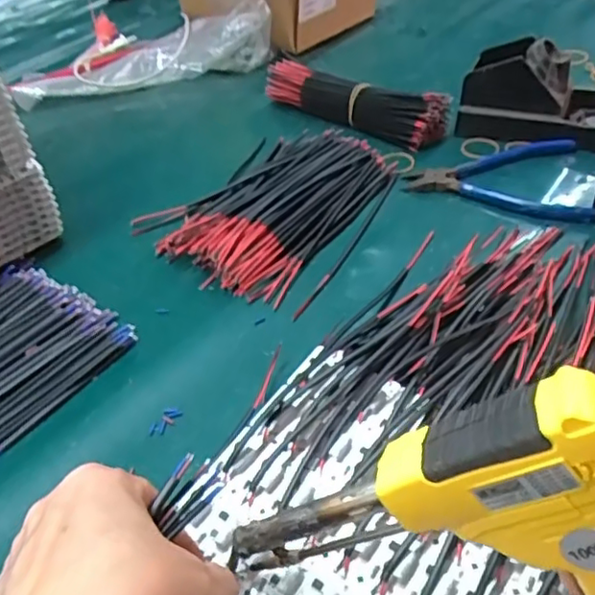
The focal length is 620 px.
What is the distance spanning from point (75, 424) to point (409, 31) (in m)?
0.66

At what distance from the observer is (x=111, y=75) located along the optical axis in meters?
0.73

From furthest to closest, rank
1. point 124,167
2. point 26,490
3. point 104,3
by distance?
point 104,3, point 124,167, point 26,490

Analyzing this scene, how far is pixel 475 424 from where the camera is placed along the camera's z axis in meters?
0.20

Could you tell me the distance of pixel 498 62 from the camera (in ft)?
1.77

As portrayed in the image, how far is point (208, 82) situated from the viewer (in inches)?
29.51

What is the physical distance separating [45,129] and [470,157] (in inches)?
17.81

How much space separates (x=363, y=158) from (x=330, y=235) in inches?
3.66

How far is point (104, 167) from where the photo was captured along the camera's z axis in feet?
2.09

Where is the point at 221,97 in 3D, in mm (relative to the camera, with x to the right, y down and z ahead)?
(-89, -234, 729)

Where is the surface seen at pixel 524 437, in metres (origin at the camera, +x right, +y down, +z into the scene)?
(0.067, 0.041, 0.185)

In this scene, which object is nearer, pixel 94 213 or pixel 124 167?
pixel 94 213

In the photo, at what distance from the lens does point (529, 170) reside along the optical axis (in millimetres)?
539

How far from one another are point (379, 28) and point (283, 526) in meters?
0.72

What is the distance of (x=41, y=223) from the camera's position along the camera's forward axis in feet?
1.69

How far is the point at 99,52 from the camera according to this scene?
0.79 metres

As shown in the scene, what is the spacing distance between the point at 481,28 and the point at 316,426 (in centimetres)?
63.4

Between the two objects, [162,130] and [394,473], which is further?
[162,130]

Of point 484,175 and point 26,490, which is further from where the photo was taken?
point 484,175

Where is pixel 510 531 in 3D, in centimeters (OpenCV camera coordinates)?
(7.0, 7.7, 20.5)

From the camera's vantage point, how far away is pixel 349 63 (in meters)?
0.76

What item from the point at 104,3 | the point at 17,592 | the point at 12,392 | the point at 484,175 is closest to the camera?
the point at 17,592

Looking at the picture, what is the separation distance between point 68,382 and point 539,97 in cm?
44.9
